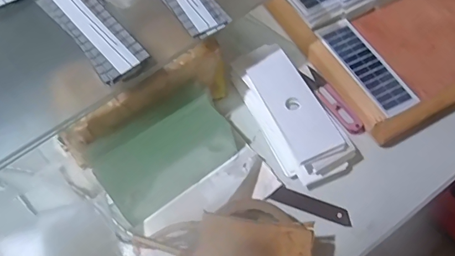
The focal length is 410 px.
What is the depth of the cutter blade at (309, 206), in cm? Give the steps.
Edge pixels: (272, 192), (350, 221)
Real span ~ 8.8 cm
Span in pixels = sqrt((350 - 272)**2 + (221 - 192)**2) = 83 px
Distance from the camera = focal length * real span / span in pixels = 410 * 8.8 / 83 = 43.5 cm
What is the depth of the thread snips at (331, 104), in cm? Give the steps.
Edge pixels: (302, 66), (361, 133)
Real span ~ 10.7 cm
Span in pixels = sqrt((361 - 302)**2 + (133 - 66)**2) = 89 px
Distance from the camera = focal length * real span / span in pixels = 410 * 10.7 / 89 = 49.3 cm
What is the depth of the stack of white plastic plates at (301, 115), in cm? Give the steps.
Edge pixels: (255, 49), (328, 177)
Real span ~ 16.5 cm
Span in pixels = sqrt((328 - 255)**2 + (177 - 49)**2) = 147 px
Distance from the camera = focal length * real span / span in pixels = 410 * 16.5 / 147 = 46.0 cm
